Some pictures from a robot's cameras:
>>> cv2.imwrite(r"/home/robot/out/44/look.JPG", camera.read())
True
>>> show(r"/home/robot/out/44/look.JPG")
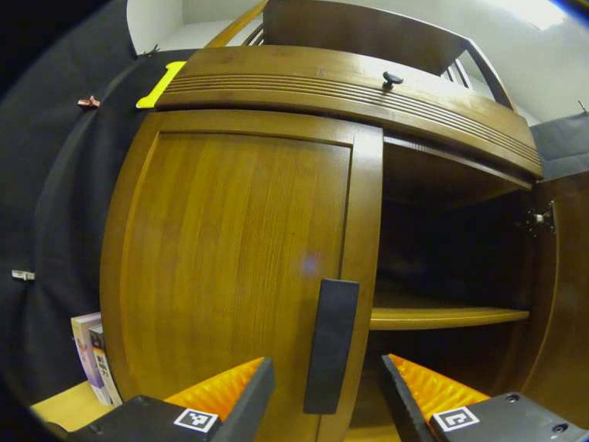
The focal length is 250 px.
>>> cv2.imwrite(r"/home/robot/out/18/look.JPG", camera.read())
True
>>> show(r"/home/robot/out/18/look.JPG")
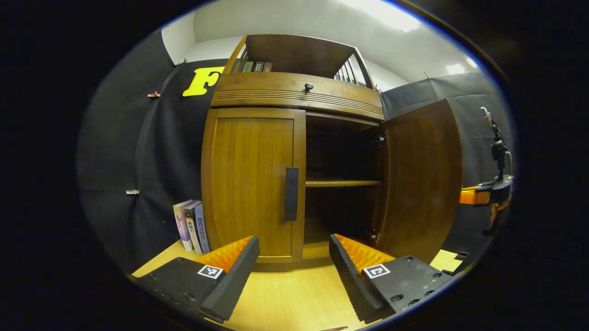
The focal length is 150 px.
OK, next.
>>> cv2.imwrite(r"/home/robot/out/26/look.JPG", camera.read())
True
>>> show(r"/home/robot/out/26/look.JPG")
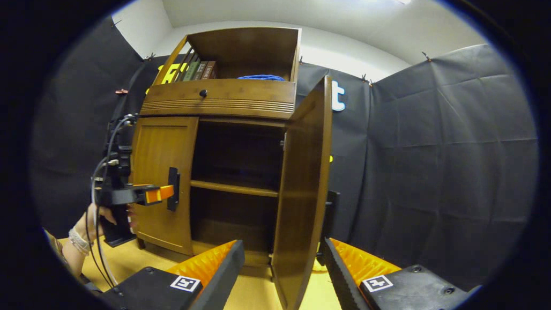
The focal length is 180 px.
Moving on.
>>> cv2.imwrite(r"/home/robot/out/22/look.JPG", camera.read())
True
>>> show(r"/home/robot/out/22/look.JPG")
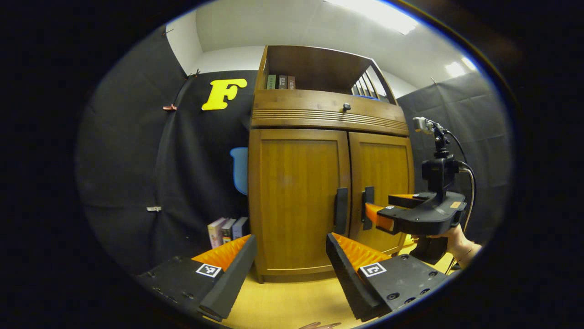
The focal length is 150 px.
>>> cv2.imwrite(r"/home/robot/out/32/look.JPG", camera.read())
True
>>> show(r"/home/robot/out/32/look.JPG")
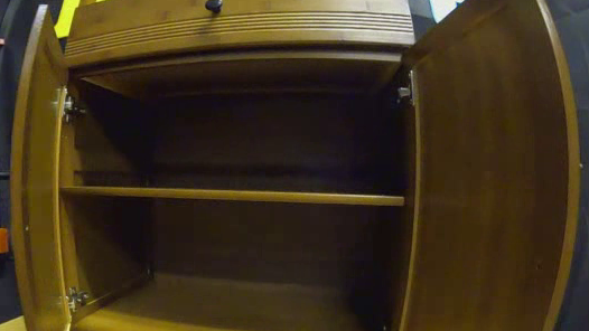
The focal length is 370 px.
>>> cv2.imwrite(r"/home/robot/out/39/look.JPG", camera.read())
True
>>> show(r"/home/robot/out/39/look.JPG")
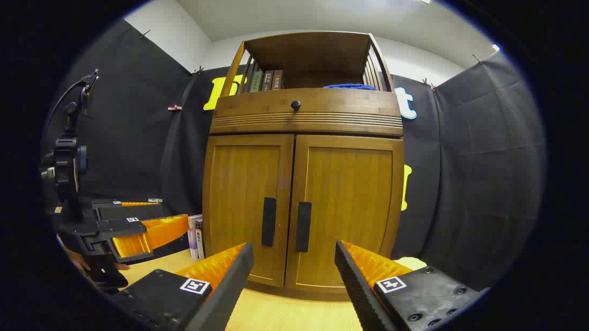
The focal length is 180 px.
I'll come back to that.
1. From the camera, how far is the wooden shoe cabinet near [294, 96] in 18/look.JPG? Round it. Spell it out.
thirty-nine centimetres
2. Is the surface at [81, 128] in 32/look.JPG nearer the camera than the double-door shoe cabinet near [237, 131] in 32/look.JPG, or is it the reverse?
the surface at [81, 128] in 32/look.JPG
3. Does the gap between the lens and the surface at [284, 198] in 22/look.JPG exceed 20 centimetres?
yes
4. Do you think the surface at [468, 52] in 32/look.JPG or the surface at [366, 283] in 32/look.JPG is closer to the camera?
the surface at [468, 52] in 32/look.JPG
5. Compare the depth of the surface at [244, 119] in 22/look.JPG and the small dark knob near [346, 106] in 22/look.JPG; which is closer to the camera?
the small dark knob near [346, 106] in 22/look.JPG
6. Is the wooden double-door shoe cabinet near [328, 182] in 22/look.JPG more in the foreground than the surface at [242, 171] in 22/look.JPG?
yes
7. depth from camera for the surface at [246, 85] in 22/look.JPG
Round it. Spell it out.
eighty-eight centimetres
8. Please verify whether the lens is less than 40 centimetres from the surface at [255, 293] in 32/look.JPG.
no
